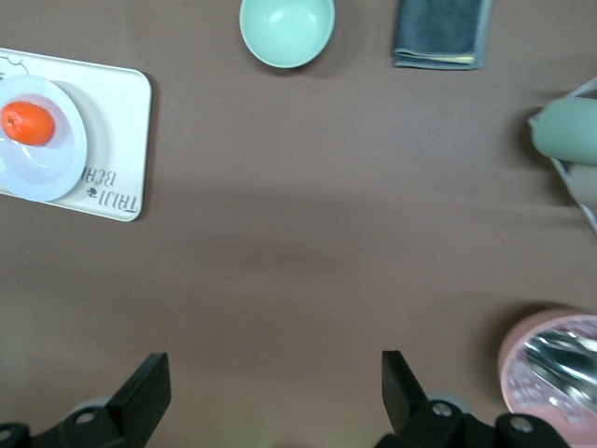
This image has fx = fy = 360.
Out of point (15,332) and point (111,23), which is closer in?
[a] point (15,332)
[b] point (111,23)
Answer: b
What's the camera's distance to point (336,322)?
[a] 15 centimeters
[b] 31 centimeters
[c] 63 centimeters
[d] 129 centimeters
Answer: c
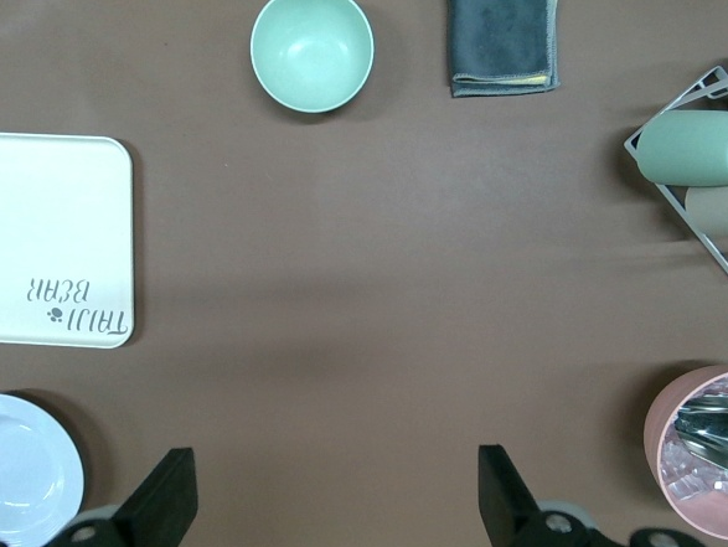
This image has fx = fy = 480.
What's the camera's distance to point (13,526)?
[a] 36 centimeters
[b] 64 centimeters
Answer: b
